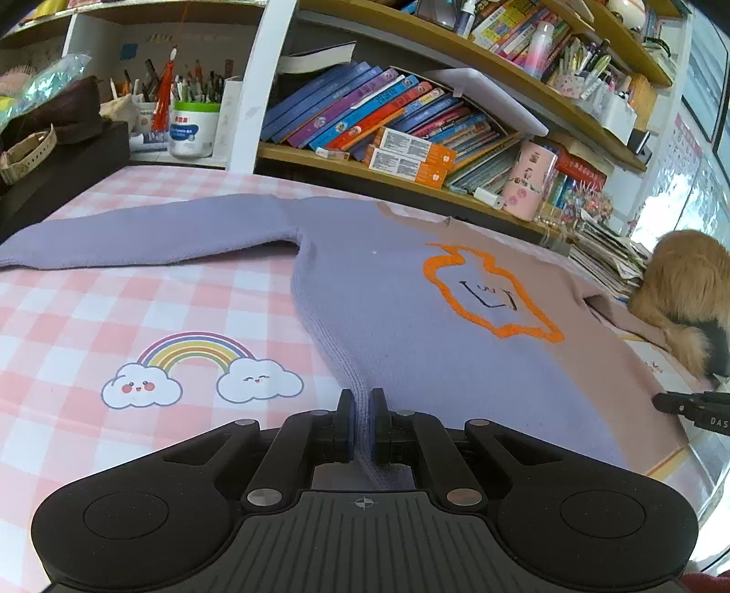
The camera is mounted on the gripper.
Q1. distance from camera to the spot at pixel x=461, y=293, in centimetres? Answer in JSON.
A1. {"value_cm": 30.4}

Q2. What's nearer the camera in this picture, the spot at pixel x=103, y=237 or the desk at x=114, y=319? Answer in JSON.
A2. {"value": "desk at x=114, y=319"}

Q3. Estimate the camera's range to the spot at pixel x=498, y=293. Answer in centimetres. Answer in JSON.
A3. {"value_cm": 33.2}

